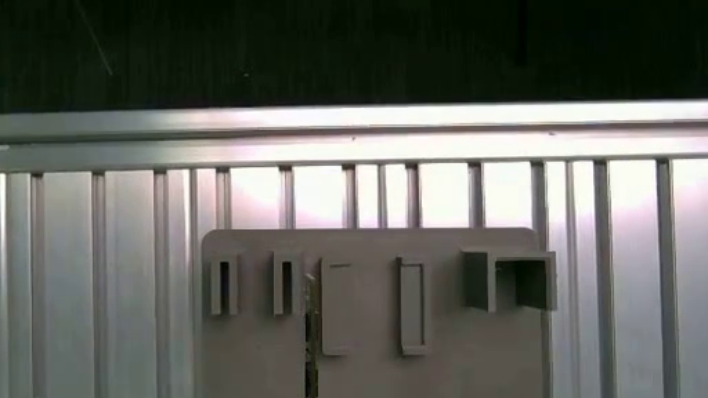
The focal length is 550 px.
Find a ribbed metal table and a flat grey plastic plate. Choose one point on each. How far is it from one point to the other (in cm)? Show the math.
Ribbed metal table: pixel (53, 313), depth ≈ 34.3 cm
Flat grey plastic plate: pixel (440, 382), depth ≈ 33.4 cm
Difference in the image plane ≈ 24.4 cm
Depth difference = 34.3 - 33.4 = 0.9 cm
Straight-line distance = √(difference in the image plane² + depth difference²) = √(24.4² + 0.9²) = 24.4 cm
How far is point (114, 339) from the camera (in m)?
0.343
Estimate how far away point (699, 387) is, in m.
0.338
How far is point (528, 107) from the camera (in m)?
0.341
